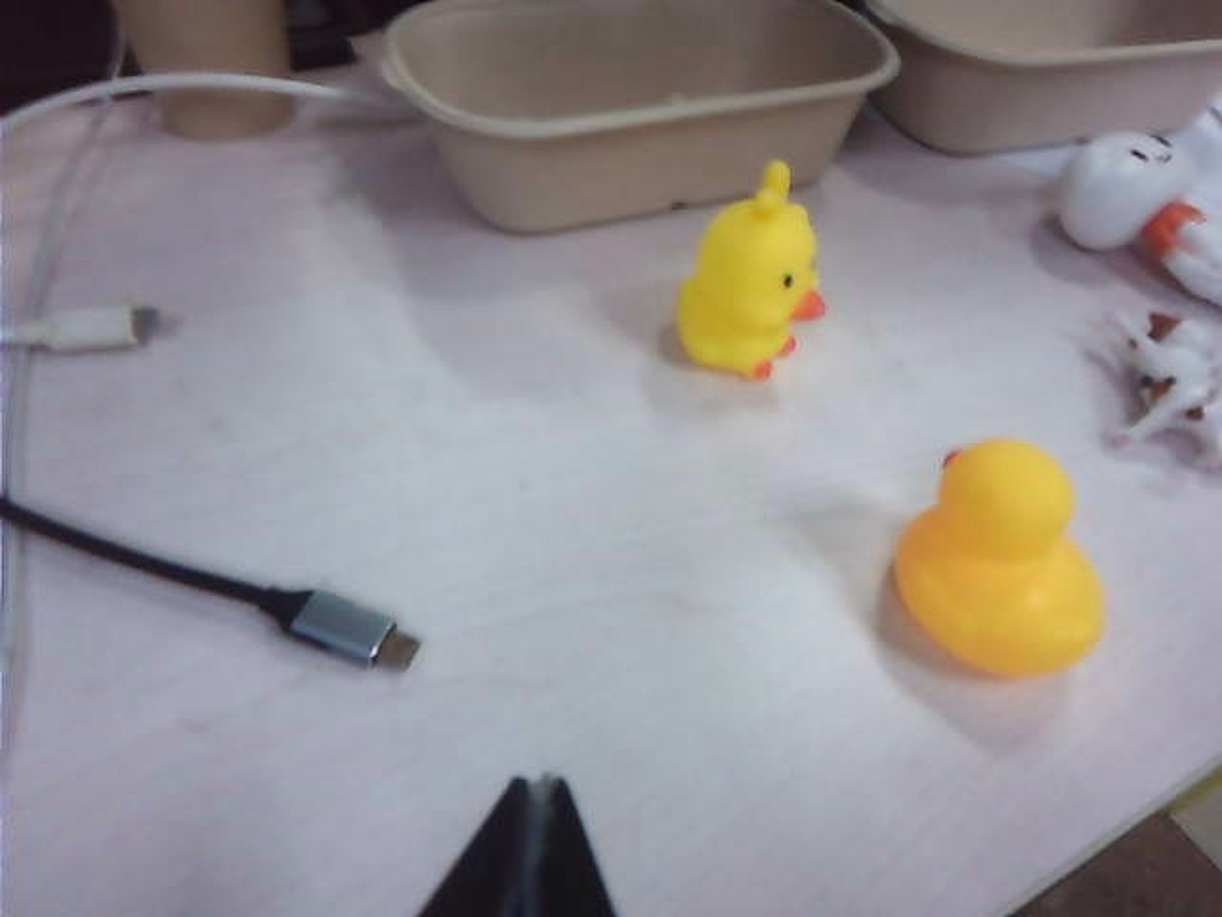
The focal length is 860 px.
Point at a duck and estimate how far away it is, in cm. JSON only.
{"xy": [995, 581], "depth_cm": 19.1}
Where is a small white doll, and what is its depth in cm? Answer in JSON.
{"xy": [1127, 182], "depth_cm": 30.3}
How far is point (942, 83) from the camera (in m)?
0.35
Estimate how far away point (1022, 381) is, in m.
0.28
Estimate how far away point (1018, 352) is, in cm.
28.6
